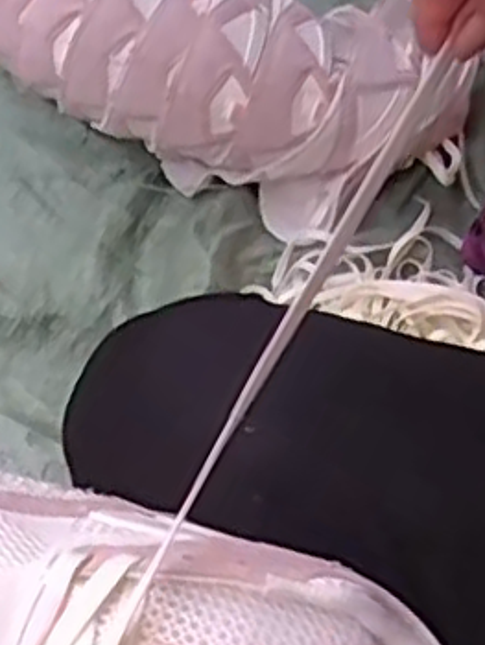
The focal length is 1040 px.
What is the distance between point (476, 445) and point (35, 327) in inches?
19.53

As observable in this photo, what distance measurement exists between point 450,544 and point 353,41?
1.839ft

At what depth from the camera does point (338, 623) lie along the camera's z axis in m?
0.34

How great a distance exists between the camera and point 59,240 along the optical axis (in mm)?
869

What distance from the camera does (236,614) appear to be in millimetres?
336

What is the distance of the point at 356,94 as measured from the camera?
0.81m

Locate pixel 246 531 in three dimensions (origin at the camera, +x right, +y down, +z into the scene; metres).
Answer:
(0.002, 0.077, 0.392)

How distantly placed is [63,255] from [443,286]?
309 mm

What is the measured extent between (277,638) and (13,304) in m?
0.56

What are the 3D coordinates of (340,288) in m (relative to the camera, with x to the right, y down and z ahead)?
(0.082, -0.029, 0.862)

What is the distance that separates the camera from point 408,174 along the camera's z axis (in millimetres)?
869

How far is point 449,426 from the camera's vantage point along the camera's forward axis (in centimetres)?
41.6

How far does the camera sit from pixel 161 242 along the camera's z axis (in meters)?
0.88

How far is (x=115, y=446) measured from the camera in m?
0.45

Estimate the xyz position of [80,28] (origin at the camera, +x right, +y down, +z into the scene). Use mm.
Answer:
(-125, -227, 798)

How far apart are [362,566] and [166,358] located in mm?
131

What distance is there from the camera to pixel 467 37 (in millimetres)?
318
